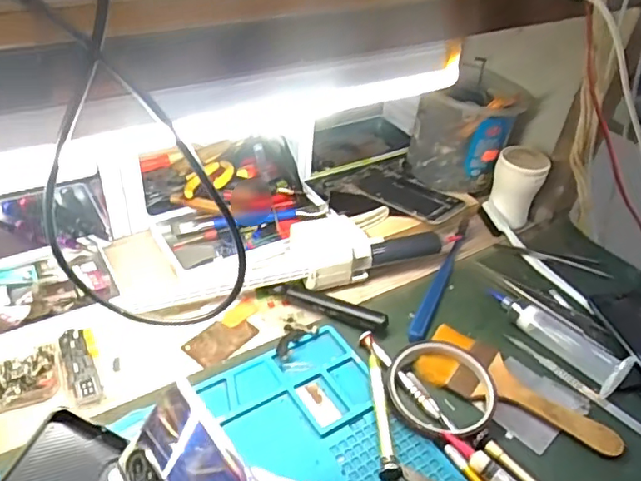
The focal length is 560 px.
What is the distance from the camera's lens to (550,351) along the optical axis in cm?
50.1

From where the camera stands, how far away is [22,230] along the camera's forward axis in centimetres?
56.1

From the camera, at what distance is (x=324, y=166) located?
28.10 inches

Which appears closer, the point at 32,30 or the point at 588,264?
the point at 32,30

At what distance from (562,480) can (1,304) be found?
19.05 inches

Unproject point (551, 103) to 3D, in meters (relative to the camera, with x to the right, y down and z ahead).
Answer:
(0.264, -0.157, 0.642)

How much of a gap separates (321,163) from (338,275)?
0.227 metres

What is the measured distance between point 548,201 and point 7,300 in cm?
56.7

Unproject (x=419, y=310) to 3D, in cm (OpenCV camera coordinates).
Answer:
(9.4, 6.7, 53.1)

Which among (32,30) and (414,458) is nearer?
(32,30)

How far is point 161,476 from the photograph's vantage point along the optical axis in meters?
0.321

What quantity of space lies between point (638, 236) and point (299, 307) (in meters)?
0.360

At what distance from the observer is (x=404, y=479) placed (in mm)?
399

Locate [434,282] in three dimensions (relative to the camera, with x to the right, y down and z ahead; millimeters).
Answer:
(114, 42, 562)

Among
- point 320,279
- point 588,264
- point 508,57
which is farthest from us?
point 508,57

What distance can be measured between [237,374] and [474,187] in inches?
14.49

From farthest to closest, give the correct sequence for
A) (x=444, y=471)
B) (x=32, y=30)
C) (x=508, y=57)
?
(x=508, y=57)
(x=444, y=471)
(x=32, y=30)

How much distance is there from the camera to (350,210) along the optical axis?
621 mm

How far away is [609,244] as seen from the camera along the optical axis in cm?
62.7

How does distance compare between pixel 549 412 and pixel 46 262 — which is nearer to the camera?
pixel 549 412

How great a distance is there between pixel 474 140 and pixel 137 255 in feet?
1.249

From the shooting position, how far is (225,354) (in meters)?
0.479

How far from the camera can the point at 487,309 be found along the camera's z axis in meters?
0.535
